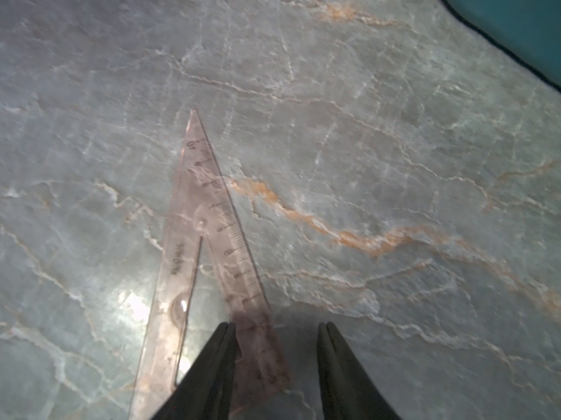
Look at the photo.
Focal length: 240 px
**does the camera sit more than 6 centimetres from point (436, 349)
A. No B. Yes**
B

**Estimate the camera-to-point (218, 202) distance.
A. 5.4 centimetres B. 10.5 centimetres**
B

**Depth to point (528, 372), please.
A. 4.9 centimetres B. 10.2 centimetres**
B

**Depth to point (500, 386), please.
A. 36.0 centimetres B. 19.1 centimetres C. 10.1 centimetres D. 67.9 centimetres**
C

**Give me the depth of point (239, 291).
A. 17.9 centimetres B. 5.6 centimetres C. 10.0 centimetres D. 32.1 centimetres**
C

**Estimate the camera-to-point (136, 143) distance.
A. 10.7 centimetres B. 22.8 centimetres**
A

